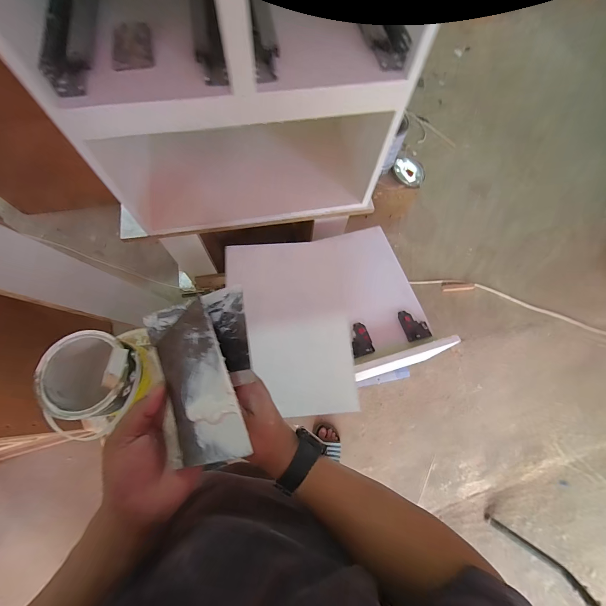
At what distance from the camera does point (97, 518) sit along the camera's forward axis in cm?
25.1

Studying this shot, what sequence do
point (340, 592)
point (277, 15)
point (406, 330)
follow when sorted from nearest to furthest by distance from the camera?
1. point (340, 592)
2. point (277, 15)
3. point (406, 330)

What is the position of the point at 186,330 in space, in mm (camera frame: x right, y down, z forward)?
(-112, 26, 279)

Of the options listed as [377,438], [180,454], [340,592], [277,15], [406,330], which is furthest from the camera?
[377,438]

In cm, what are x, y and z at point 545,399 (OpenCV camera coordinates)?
(106.1, 42.4, 127.2)

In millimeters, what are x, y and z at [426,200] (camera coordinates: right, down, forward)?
(678, -564, 1595)

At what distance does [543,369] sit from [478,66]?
6.291 ft

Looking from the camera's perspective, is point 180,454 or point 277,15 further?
point 277,15

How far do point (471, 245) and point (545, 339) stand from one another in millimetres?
537

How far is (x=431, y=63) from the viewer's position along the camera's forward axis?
1841mm

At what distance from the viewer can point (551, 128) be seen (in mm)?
1707

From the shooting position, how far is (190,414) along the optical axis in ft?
0.855

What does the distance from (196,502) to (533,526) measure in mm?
1519

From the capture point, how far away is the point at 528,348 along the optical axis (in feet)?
4.234

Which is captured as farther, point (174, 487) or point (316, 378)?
point (316, 378)

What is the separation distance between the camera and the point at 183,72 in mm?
533

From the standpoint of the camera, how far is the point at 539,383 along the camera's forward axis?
1.278 metres

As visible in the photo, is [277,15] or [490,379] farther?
[490,379]

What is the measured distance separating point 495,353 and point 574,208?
101.1cm

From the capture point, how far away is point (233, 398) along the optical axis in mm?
242

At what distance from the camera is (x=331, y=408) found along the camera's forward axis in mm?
467

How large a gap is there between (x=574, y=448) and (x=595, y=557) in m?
0.387

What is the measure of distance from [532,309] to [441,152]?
978 millimetres
